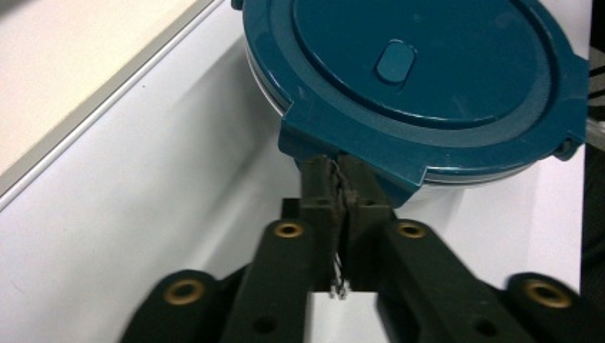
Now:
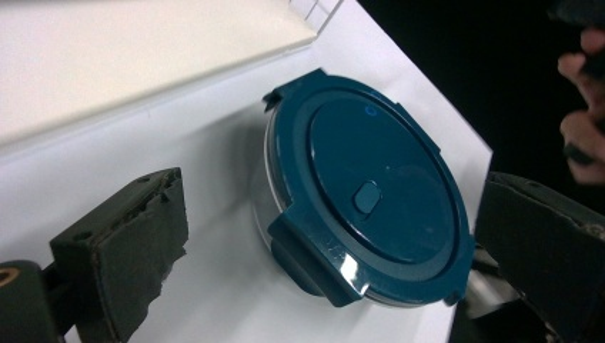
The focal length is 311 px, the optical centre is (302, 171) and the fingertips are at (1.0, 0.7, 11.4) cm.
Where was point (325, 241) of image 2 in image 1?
[347, 135]
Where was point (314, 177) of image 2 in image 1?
[314, 64]
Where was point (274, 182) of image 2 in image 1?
[268, 92]
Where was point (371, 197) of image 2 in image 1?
[401, 60]
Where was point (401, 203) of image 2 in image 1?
[450, 52]
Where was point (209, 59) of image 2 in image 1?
[179, 1]
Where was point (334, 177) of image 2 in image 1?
[342, 55]
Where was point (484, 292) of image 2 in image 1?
out of view
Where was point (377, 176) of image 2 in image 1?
[403, 31]
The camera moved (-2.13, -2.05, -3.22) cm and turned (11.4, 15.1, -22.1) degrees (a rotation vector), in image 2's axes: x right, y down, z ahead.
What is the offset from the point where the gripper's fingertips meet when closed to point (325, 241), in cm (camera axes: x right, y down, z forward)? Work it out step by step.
Match in image 1: (347, 135)
Lens distortion: small
Without the rotation = (347, 135) rotated by (-11.4, -15.1, 22.1) degrees = (265, 200)
Parallax in x = 265 - 325 = -60 px
Pixels from centre = 265 - 302 = -37 px
Depth = (focal length · move right - pixels from centre · move ahead) / parallax = (311 · (-2.13) - (-37) · (-3.22)) / (-60) = (-662.43 - 119.14) / (-60) = -781.57 / (-60) = 13.0 cm
Right of the camera = (x - centre x) · depth / focal length = (325 - 302) · 13.0 / 311 = 1.0 cm
Down from the camera = (y - centre y) · depth / focal length = (241 - 171) · 13.0 / 311 = 2.9 cm
From the fingertips = (right, down, depth) - fingertips = (1.0, 2.9, 13.0) - (1.0, 0.7, 11.4) = (0.0, 2.2, 1.6) cm
Between the fingers? no
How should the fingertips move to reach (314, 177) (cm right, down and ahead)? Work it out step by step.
Match in image 1: (314, 64)
Lens distortion: small
Without the rotation = (314, 64) rotated by (-11.4, -15.1, 22.1) degrees = (261, 124)
Parallax in x = 261 - 314 = -53 px
Pixels from centre = 261 - 302 = -41 px
Depth = (focal length · move right - pixels from centre · move ahead) / parallax = (311 · (-2.13) - (-41) · (-3.22)) / (-53) = (-662.43 - 132.02) / (-53) = -794.45 / (-53) = 15.0 cm
Right of the camera = (x - centre x) · depth / focal length = (314 - 302) · 15.0 / 311 = 0.6 cm
Down from the camera = (y - centre y) · depth / focal length = (177 - 171) · 15.0 / 311 = 0.3 cm
From the fingertips = (right, down, depth) - fingertips = (0.6, 0.3, 15.0) - (1.0, 0.7, 11.4) = (-0.4, -0.4, 3.6) cm
Between the fingers? no
